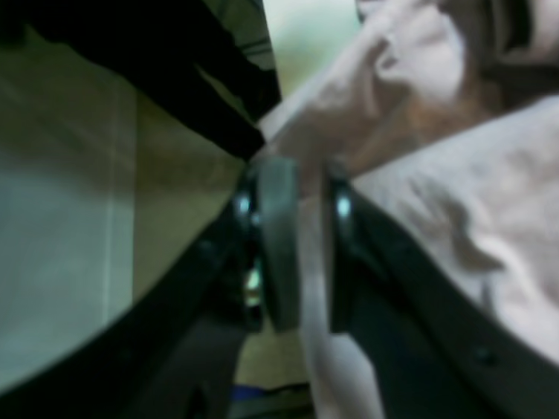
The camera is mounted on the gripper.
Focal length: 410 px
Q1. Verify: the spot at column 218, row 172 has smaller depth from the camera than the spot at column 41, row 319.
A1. no

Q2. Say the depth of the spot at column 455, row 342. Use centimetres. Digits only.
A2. 5.6

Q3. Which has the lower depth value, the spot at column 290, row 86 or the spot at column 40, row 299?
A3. spot at column 290, row 86

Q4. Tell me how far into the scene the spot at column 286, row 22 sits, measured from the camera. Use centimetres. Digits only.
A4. 26.1

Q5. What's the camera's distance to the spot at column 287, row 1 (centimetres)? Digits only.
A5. 26.6

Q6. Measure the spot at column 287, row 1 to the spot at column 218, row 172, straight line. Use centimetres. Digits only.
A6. 108.8

